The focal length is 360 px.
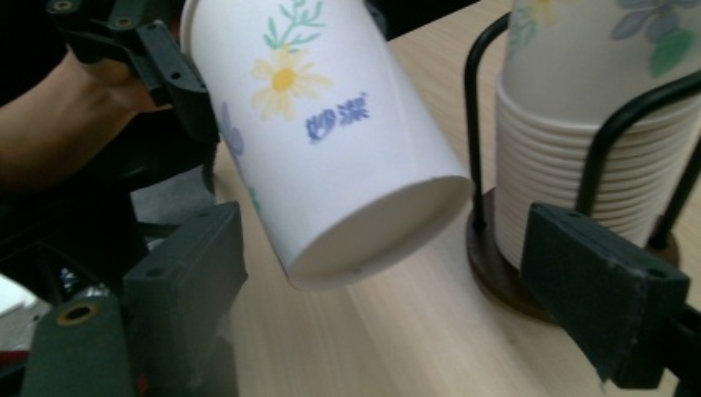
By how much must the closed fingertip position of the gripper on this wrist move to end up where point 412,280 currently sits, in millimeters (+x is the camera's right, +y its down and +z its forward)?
(31, 46, 115)

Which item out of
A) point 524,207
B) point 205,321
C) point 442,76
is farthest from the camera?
point 442,76

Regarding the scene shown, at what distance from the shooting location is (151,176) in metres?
0.383

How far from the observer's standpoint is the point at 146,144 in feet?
1.298

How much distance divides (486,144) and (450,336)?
16.6cm

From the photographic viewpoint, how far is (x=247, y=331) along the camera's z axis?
9.19 inches

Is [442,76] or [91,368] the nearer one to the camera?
[91,368]

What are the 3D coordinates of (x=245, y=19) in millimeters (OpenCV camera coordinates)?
(-25, -43, 87)

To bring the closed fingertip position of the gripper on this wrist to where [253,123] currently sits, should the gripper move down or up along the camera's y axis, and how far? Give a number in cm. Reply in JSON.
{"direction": "up", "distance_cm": 2.4}

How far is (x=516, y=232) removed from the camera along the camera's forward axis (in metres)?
0.183

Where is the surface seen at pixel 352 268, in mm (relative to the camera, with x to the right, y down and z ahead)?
(1, 21, 106)

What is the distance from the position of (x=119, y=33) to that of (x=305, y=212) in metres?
0.095

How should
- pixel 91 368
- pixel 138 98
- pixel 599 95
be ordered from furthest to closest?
pixel 138 98 → pixel 599 95 → pixel 91 368

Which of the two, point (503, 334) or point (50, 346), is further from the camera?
point (503, 334)

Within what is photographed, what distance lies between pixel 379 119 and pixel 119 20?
0.337 feet

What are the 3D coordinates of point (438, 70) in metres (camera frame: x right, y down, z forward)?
(0.100, -0.143, 0.402)

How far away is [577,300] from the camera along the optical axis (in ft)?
0.253

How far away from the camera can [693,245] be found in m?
0.195

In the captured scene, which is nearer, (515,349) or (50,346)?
(50,346)

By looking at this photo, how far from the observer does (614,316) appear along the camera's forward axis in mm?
67

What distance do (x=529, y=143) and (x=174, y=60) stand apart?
0.131 m

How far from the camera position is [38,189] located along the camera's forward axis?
34.5cm

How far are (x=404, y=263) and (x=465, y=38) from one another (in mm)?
330

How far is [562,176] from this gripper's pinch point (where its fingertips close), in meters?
0.082

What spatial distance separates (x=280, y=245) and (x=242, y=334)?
174mm

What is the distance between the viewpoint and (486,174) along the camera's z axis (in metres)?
0.272

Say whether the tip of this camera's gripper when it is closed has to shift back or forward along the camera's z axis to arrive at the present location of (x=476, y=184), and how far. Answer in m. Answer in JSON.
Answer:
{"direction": "forward", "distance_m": 0.090}
